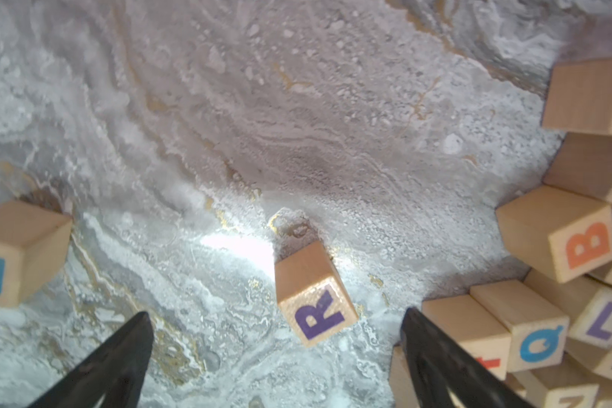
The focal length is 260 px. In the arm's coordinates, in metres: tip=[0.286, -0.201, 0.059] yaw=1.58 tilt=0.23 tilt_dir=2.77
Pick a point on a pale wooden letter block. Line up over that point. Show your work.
Pale wooden letter block: at (5, 246)
Where the gripper would land: (271, 251)
Offset right in the picture ≈ -0.108 m
Offset up in the picture ≈ 0.023 m
Picture right, in the arm's axes = (cos(yaw), sin(yaw)) = (cos(1.58), sin(1.58)) = (-0.009, 1.000)
Picture up, in the arm's axes = (-sin(yaw), cos(yaw)) = (-1.000, -0.009)
Move = offset right × picture right + offset up × picture up = -0.108 × (-0.009, 1.000) + 0.023 × (-1.000, -0.009) = (-0.022, -0.108) m
New position = tip + move = (0.286, -0.201) + (-0.022, -0.108) = (0.264, -0.309) m
Length of the move = √((-0.022)² + (-0.108)²) = 0.110 m
Lined up before the move (within 0.02 m)? 0.110 ≥ 0.02, so no
